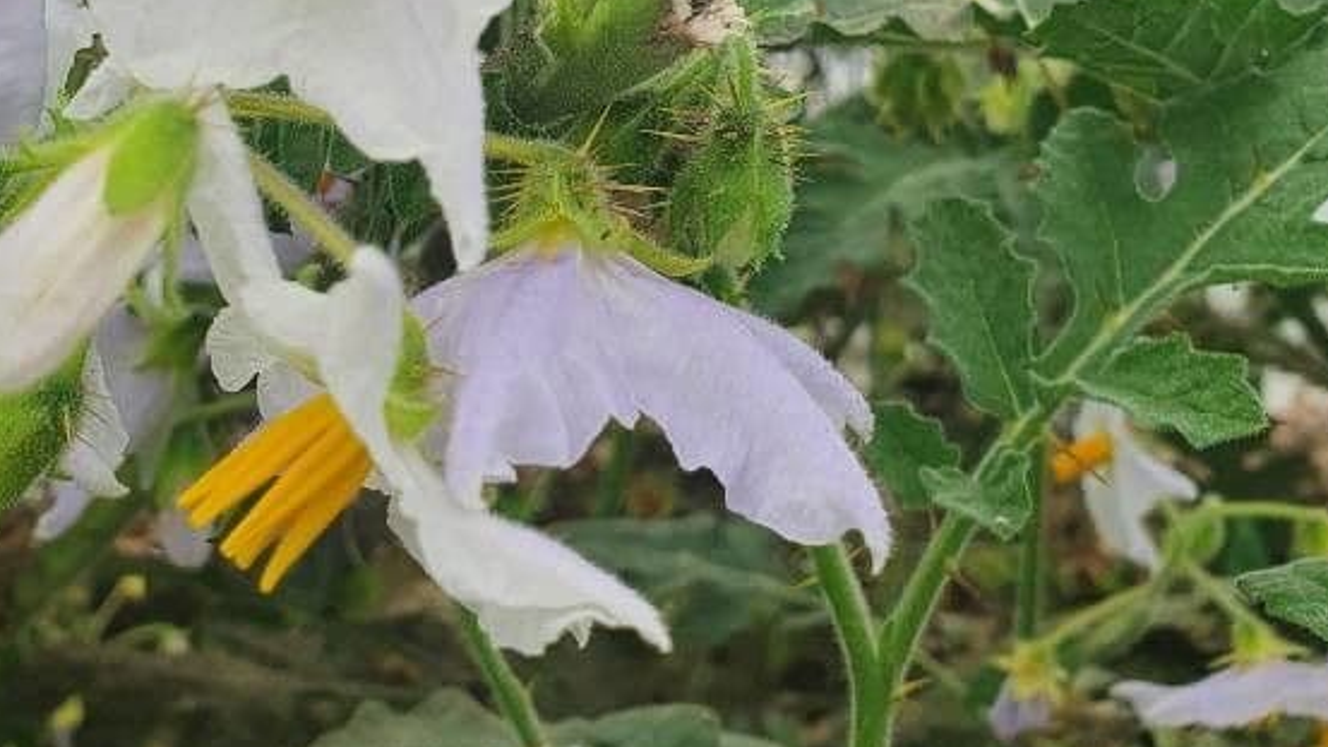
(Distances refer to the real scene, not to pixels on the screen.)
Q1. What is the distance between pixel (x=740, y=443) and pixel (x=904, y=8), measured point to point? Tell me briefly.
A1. Approximately 0.082 metres.

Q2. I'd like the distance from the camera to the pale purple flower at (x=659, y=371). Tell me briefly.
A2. Close to 0.174 metres.

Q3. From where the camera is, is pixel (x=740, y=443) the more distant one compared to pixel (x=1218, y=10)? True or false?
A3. False.

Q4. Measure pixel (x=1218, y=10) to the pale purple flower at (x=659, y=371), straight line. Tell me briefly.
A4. About 0.063 metres apart.

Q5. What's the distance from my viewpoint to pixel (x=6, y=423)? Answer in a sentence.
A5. That's 0.174 metres.

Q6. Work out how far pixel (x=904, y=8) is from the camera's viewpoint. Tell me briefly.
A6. 0.249 metres or so.

